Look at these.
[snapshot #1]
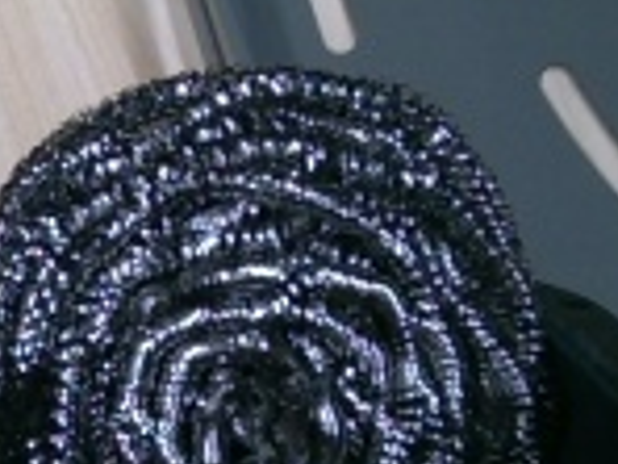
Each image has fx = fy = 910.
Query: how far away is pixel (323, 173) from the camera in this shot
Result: From the viewpoint of this photo, pixel (323, 173) is 7.0 cm away.
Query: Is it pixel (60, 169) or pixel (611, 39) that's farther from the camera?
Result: Measured from the camera, the farther of pixel (60, 169) and pixel (611, 39) is pixel (611, 39).
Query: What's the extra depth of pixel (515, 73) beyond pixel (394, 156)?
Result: The depth of pixel (515, 73) exceeds that of pixel (394, 156) by 14.4 cm.
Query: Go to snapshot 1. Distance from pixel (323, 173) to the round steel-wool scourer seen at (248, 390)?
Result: The actual distance between the round steel-wool scourer seen at (248, 390) and pixel (323, 173) is close to 1.7 cm.
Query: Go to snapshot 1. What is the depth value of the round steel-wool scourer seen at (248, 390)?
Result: The camera depth at the round steel-wool scourer seen at (248, 390) is 6.7 cm.
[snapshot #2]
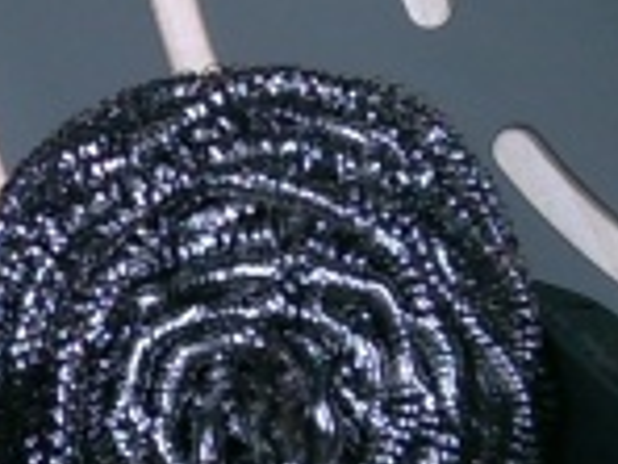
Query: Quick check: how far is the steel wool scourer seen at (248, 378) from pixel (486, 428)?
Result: The Euclidean distance from the steel wool scourer seen at (248, 378) to pixel (486, 428) measures 1.9 cm.
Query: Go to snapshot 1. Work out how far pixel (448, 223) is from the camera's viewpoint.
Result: Pixel (448, 223) sits 7.3 cm from the camera.
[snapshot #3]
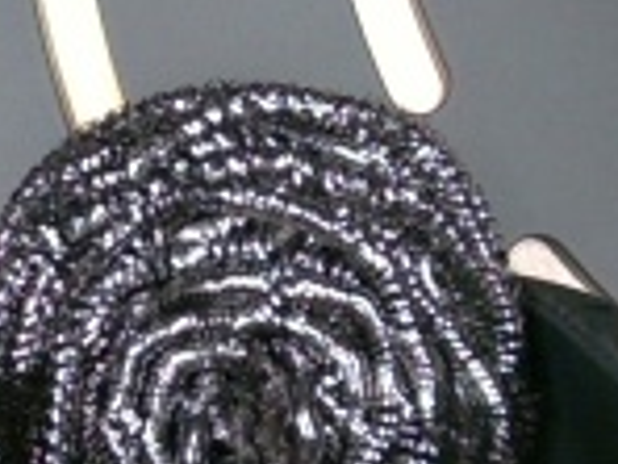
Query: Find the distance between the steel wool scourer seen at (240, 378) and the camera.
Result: The steel wool scourer seen at (240, 378) appears at a camera distance of 6.9 cm.
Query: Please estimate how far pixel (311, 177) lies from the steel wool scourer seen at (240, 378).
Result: A string stretched from pixel (311, 177) to the steel wool scourer seen at (240, 378) would measure 1.7 cm.
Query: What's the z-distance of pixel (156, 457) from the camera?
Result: The estimated depth of pixel (156, 457) from the camera is 6.8 cm.
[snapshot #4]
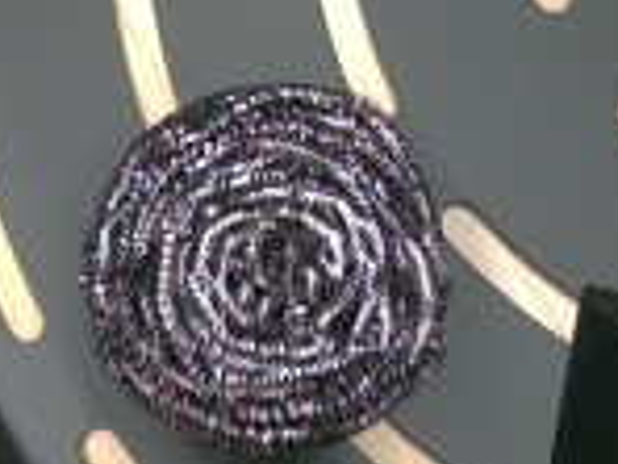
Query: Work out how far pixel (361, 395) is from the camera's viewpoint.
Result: Pixel (361, 395) sits 13.9 cm from the camera.
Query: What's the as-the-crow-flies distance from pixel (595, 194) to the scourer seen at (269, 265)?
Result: Measured point to point, pixel (595, 194) and the scourer seen at (269, 265) are 8.0 cm apart.
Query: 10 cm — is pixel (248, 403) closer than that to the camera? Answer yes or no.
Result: no
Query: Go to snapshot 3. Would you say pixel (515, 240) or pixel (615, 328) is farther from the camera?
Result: Depth comparison of pixel (515, 240) and pixel (615, 328): the farther is pixel (515, 240).
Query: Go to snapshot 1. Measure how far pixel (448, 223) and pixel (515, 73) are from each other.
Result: A straight line from pixel (448, 223) to pixel (515, 73) would be 15.2 cm long.
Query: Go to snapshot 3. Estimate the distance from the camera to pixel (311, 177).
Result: The image puts pixel (311, 177) at a depth of 7.3 cm.
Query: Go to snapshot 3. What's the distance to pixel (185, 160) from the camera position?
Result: Judging by eye, pixel (185, 160) is 7.3 cm from the camera.
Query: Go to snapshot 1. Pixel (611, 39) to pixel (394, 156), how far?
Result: As the crow flies, pixel (611, 39) to pixel (394, 156) is 16.4 cm.
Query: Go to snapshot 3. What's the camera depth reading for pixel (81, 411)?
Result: Relative to the camera, pixel (81, 411) sits at a depth of 6.9 cm.
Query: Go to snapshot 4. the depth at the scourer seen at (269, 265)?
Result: The range from the camera to the scourer seen at (269, 265) is 13.7 cm.
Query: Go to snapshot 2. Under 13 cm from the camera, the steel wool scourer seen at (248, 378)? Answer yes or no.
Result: yes
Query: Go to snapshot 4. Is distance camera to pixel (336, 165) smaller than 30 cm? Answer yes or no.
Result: yes
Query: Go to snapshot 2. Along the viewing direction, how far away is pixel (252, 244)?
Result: The camera is separated from pixel (252, 244) by 6.9 cm.
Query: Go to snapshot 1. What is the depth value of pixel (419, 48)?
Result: Looking through the camera, pixel (419, 48) is about 21.3 cm away.
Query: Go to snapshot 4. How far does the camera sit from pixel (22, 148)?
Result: The z-distance from the camera to pixel (22, 148) is 17.3 cm.
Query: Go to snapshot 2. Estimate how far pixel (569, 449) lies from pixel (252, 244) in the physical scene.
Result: Taking depth into account, pixel (252, 244) and pixel (569, 449) are 3.3 cm apart.
